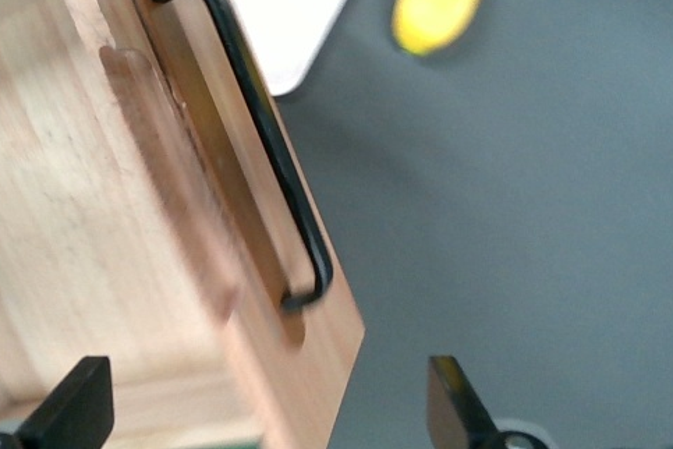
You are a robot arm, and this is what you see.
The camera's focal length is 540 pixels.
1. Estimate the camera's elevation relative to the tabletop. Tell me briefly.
The camera is 49.4 cm above the tabletop.
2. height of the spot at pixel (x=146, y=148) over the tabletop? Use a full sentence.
Measured up from the tabletop, the spot at pixel (x=146, y=148) is at 35.4 cm.
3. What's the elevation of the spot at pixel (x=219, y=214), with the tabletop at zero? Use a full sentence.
Measured up from the tabletop, the spot at pixel (x=219, y=214) is at 33.0 cm.
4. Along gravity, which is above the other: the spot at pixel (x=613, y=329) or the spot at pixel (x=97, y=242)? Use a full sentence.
Of the spot at pixel (x=613, y=329) and the spot at pixel (x=97, y=242), the spot at pixel (x=97, y=242) is higher.
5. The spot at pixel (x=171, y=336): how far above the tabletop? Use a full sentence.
Measured up from the tabletop, the spot at pixel (x=171, y=336) is at 24.6 cm.
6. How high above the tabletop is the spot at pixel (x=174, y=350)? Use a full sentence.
Relative to the tabletop, the height of the spot at pixel (x=174, y=350) is 24.6 cm.
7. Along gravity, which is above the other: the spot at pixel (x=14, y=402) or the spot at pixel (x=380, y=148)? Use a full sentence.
Of the spot at pixel (x=14, y=402) and the spot at pixel (x=380, y=148), the spot at pixel (x=14, y=402) is higher.
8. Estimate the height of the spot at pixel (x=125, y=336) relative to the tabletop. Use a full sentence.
Measured up from the tabletop, the spot at pixel (x=125, y=336) is at 24.5 cm.
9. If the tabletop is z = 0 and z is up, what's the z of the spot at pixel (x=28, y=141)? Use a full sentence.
Measured up from the tabletop, the spot at pixel (x=28, y=141) is at 24.6 cm.
